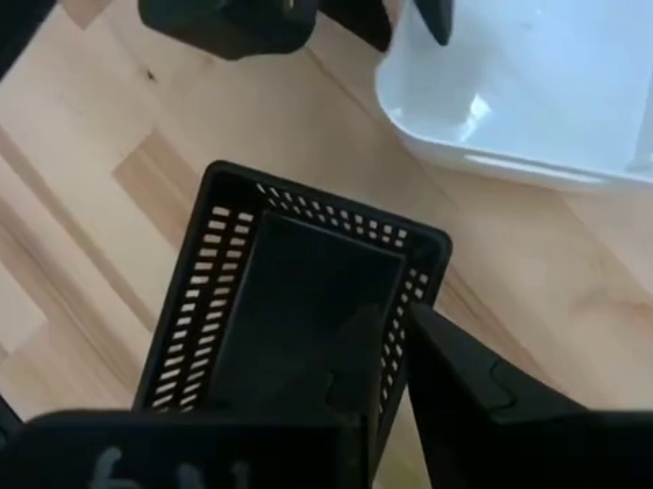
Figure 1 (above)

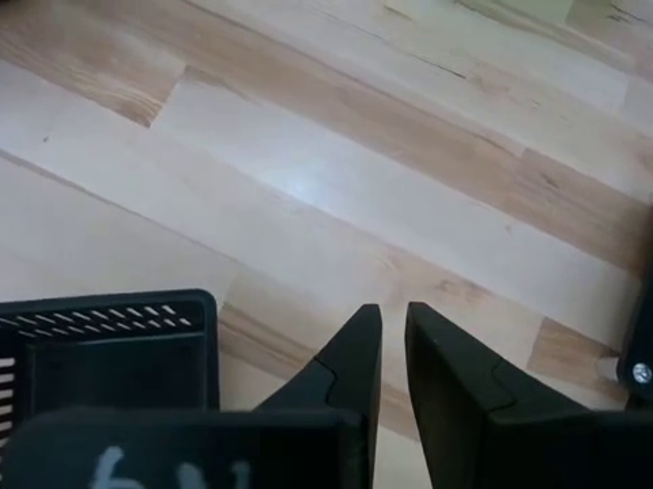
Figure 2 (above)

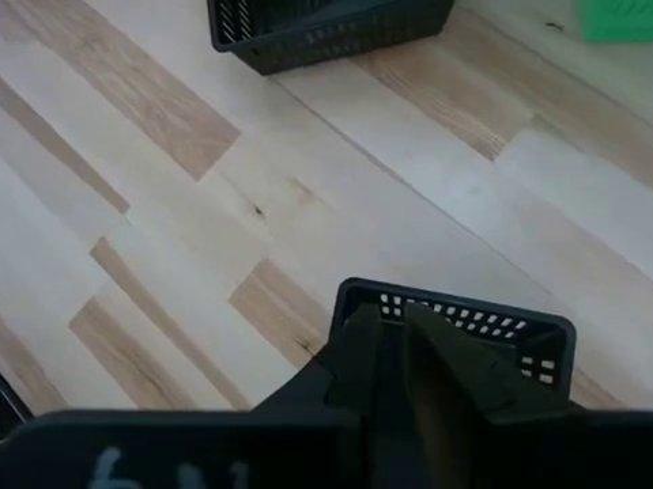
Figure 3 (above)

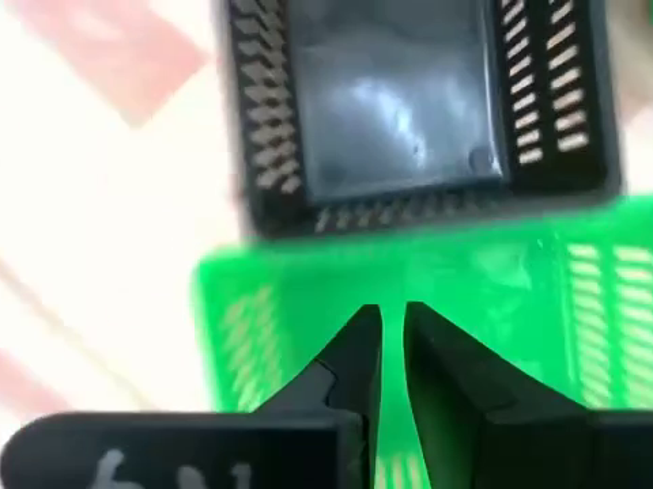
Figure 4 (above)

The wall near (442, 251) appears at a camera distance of 7.1 inches.
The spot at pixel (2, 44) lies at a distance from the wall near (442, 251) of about 7.6 inches.
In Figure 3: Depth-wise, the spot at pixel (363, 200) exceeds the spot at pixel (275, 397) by 8.6 inches.
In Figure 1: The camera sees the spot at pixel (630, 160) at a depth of 8.7 inches.
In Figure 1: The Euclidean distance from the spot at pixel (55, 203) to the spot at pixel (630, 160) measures 12.6 inches.
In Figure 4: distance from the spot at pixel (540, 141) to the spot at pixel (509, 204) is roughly 1.2 inches
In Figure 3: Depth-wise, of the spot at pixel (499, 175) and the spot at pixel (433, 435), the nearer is the spot at pixel (433, 435).
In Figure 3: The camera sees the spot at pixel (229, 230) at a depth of 11.6 inches.
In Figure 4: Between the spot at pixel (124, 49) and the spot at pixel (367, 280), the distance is 5.3 inches.
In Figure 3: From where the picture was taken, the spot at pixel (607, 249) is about 9.9 inches away.
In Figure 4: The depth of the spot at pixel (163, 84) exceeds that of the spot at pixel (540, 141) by 0.9 inches.
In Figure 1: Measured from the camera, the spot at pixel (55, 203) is 10.5 inches away.
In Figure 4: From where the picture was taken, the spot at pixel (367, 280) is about 7.2 inches away.
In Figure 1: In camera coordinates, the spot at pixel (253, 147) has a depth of 9.8 inches.
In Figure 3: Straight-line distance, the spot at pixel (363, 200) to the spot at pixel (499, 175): 3.4 inches.
